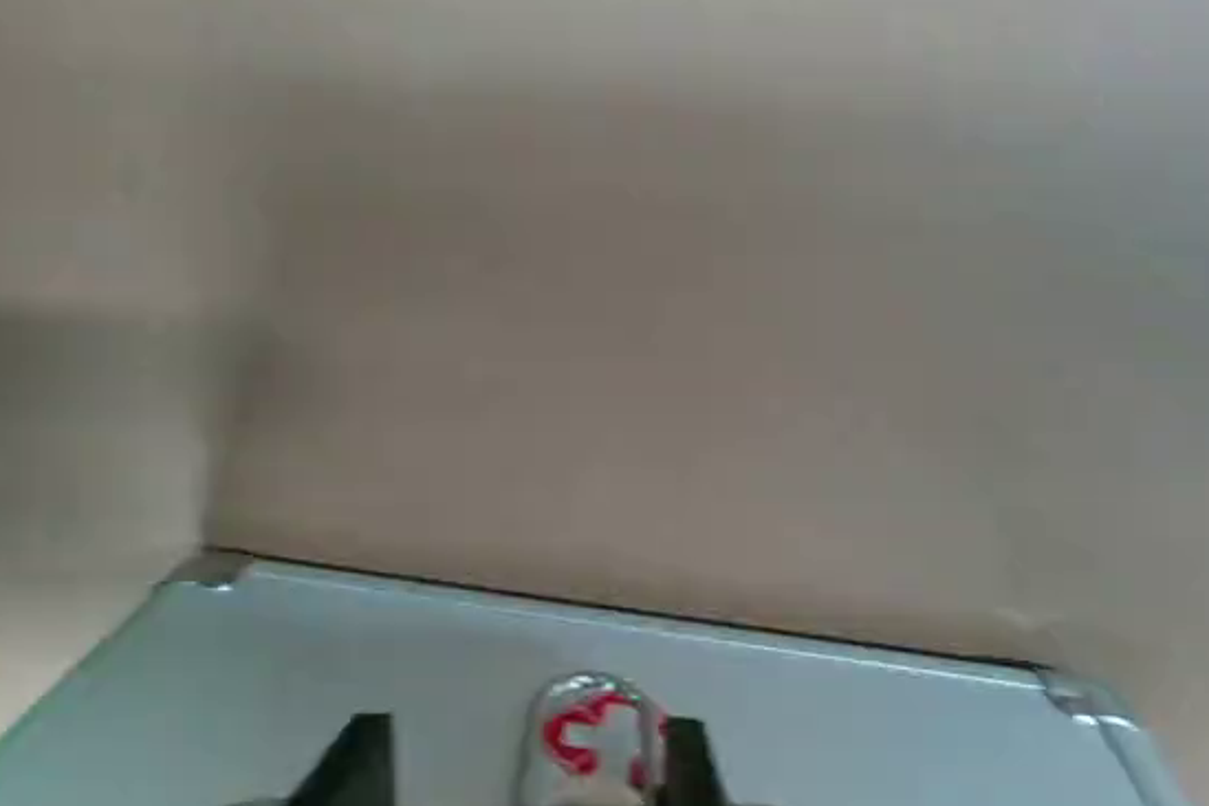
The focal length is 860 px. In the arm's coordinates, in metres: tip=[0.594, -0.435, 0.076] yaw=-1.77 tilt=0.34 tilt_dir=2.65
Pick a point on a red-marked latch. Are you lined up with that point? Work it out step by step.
Red-marked latch: at (593, 741)
Going straight down, the gripper lands at: (575, 546)
Offset right in the image ~ 0.011 m
Offset up in the image ~ -0.008 m
Image right, in the arm's axes = (cos(yaw), sin(yaw)) = (cos(-1.77), sin(-1.77)) = (-0.198, -0.980)
Image up, in the arm's axes = (-sin(yaw), cos(yaw)) = (0.980, -0.198)
Move = offset right * image right + offset up * image up = 0.011 * (-0.198, -0.980) + (-0.008) * (0.980, -0.198) = (-0.010, -0.009) m
Target = tip + move = (0.594, -0.435) + (-0.010, -0.009) = (0.584, -0.444) m
Distance to move = sqrt((-0.010)**2 + (-0.009)**2) = 0.013 m
Lined up (within 0.02 m)? 0.013 < 0.02, so yes
